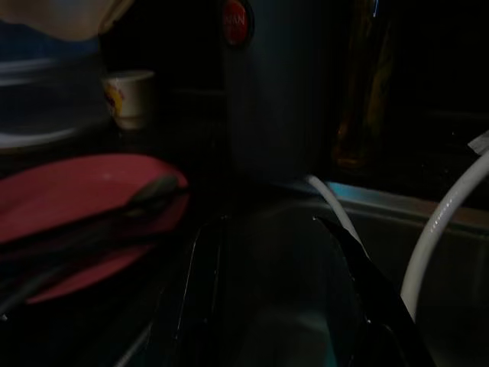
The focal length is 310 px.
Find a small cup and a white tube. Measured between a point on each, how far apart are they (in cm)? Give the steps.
Small cup: pixel (130, 89), depth ≈ 46.9 cm
White tube: pixel (326, 194), depth ≈ 33.8 cm
Difference across the image ≈ 30.5 cm
Depth difference = 46.9 - 33.8 = 13.1 cm
Distance = √(difference across the image² + depth difference²) = √(30.5² + 13.1²) = 33.2 cm
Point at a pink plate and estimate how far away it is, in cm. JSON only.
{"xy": [51, 195], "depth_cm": 32.5}
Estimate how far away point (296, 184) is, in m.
0.356
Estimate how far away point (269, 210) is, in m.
0.351
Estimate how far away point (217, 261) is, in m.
0.079
